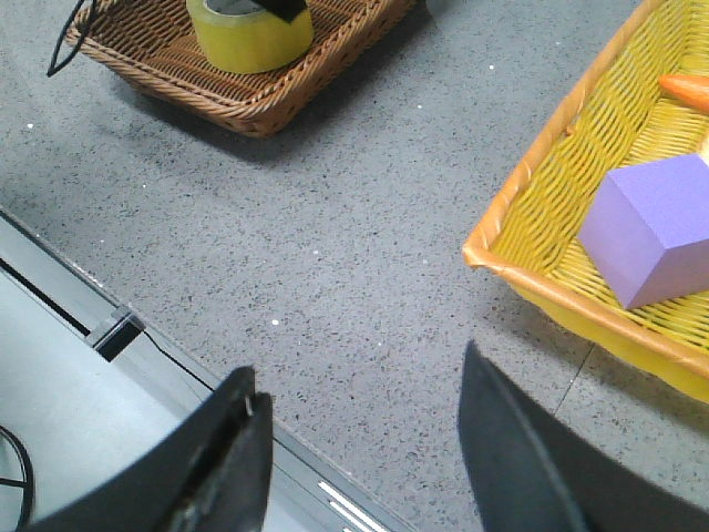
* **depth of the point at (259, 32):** 18.9in
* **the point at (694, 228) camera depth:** 11.4in
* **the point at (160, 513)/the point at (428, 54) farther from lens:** The point at (428, 54)
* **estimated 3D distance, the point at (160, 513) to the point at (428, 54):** 20.8in
